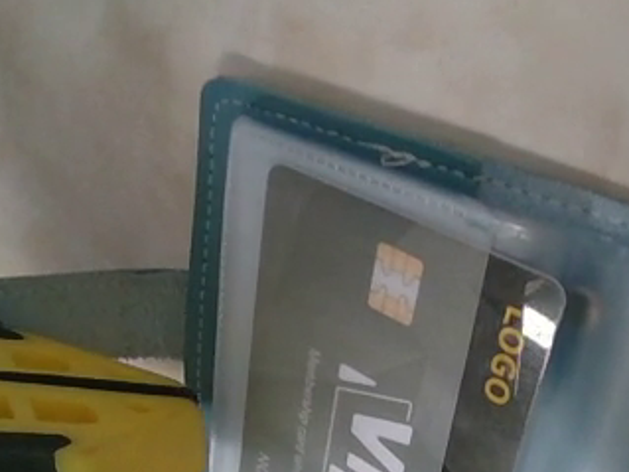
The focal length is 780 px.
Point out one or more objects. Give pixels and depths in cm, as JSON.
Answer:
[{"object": "vip card", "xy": [371, 395], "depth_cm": 12.6}]

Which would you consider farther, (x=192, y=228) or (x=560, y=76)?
(x=192, y=228)

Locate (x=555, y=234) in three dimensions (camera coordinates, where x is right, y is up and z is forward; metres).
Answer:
(0.033, 0.000, 0.103)

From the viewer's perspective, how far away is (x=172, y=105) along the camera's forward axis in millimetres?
161

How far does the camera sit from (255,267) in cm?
14.2

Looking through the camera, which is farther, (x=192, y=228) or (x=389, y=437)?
(x=192, y=228)

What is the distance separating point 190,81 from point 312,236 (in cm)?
4.6

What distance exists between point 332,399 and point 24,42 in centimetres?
11.4

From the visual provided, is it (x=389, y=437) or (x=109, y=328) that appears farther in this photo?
(x=109, y=328)

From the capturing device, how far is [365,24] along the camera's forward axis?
0.413ft

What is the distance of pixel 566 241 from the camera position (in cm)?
10.2

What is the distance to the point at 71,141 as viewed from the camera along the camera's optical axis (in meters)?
0.187

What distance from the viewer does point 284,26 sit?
0.137 metres

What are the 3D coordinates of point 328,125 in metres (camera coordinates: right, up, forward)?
(0.003, 0.018, 0.132)

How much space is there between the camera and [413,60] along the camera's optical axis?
12.1 cm

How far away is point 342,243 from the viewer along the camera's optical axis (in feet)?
0.411

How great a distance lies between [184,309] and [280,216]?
4.3 cm
